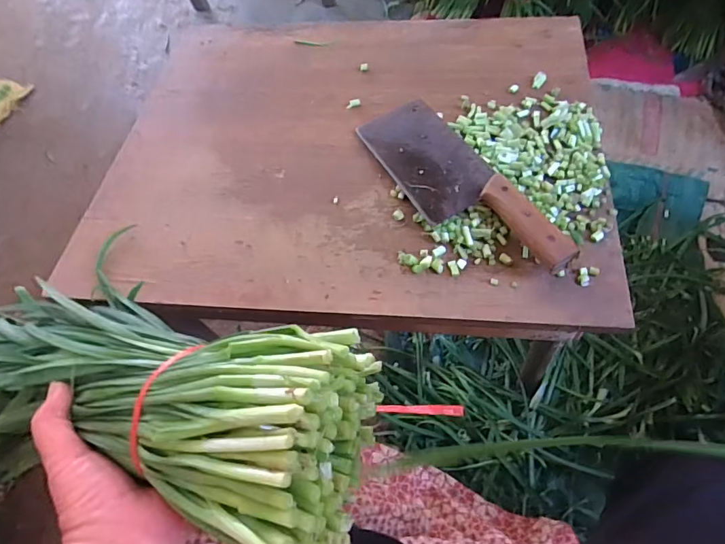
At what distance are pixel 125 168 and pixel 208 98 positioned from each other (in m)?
0.140

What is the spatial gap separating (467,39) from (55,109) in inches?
44.16

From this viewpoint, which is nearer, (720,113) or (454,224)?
(454,224)

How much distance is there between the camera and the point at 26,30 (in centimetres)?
134.7

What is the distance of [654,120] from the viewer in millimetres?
960

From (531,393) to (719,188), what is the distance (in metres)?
0.631

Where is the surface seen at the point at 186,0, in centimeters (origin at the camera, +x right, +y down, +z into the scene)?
(-52.0, -81.1, 139.8)

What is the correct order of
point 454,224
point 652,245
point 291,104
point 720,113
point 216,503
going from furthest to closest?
point 720,113 > point 652,245 > point 291,104 > point 454,224 > point 216,503

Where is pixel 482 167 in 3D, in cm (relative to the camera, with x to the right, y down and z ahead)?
(12.9, -11.1, 46.9)

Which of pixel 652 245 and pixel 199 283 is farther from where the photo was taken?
pixel 652 245

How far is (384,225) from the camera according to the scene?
0.478 metres

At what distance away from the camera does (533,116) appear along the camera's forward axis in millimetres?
516

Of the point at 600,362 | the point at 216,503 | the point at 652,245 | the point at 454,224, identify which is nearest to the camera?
the point at 216,503

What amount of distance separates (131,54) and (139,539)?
1389 mm

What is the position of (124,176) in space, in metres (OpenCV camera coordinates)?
(-0.283, -0.114, 0.566)

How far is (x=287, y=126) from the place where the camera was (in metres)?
0.568

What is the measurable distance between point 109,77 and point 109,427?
4.159 feet

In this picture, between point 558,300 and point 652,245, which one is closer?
point 558,300

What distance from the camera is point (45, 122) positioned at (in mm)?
1213

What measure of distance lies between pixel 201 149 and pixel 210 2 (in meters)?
1.061

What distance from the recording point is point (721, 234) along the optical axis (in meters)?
0.811

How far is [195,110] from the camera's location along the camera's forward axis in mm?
605

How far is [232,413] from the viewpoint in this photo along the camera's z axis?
234mm
